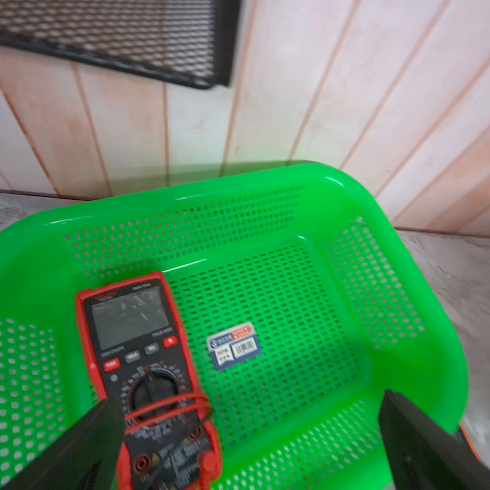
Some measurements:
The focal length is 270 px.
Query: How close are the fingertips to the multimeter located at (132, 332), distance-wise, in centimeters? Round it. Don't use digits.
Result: seventeen centimetres
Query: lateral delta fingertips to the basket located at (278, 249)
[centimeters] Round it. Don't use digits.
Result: right three centimetres
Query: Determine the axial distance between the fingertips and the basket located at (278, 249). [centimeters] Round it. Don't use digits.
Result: twenty-five centimetres
